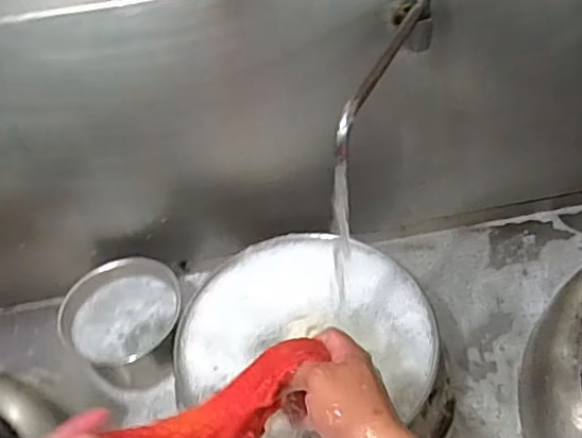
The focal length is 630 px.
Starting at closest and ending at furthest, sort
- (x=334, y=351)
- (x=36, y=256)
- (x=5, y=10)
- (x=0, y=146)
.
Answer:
(x=334, y=351), (x=5, y=10), (x=0, y=146), (x=36, y=256)

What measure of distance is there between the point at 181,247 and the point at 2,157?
283mm

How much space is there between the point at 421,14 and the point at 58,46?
0.476 m

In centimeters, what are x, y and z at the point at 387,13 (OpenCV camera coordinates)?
(11.8, -24.9, 78.0)

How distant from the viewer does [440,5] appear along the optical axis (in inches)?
30.05

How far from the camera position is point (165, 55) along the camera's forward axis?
90.4cm

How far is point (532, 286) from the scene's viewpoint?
97.4cm

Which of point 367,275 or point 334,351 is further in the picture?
point 367,275

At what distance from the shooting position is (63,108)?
35.82 inches

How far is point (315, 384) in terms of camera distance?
48.9 cm

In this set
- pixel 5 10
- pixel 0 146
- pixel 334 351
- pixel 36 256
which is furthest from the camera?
pixel 36 256

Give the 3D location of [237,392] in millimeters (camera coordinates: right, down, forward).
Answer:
(-47, 155, 550)

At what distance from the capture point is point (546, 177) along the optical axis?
3.452 ft

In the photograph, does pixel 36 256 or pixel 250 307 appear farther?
pixel 36 256

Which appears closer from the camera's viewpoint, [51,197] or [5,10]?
[5,10]

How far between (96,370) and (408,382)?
1.526 ft

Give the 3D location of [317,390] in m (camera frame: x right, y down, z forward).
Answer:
(0.021, 0.136, 0.487)

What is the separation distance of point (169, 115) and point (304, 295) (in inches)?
13.15

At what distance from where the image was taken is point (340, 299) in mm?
727

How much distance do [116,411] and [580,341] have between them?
0.655m

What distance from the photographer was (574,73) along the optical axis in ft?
3.085

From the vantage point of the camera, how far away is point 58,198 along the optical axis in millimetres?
965

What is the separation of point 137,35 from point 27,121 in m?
0.192
